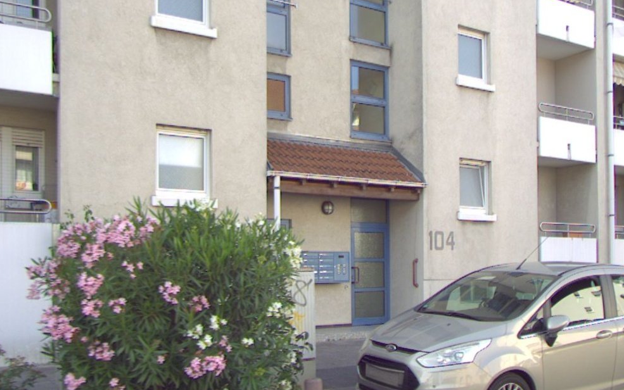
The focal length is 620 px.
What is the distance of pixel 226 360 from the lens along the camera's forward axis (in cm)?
476

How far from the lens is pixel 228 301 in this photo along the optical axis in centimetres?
504

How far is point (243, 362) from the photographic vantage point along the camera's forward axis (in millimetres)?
5150

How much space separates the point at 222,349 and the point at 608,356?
4.03 meters

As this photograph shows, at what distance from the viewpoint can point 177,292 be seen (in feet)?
15.2

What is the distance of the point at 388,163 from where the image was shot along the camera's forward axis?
13.2 meters

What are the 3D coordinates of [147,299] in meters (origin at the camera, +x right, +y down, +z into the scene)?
(-1.27, 0.77, 4.73)

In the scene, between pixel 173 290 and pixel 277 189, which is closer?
pixel 173 290

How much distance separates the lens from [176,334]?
459cm

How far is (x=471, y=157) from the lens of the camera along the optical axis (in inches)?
551

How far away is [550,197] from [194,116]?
10.7m

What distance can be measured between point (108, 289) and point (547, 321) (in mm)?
3905

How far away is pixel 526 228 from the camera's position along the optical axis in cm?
1466

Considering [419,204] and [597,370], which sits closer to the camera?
[597,370]

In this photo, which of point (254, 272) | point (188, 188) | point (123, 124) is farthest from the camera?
point (188, 188)

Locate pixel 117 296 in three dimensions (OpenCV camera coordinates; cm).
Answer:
(-149, 75, 467)

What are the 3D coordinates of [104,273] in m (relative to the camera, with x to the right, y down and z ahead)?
(-1.59, 0.57, 4.67)

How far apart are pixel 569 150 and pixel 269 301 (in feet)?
39.9

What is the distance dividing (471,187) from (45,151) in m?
8.79

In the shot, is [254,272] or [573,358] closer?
[254,272]

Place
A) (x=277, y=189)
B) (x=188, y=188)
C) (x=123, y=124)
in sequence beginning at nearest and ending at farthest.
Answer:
(x=123, y=124), (x=188, y=188), (x=277, y=189)

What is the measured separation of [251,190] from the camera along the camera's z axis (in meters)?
10.9

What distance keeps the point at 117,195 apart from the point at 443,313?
5462mm
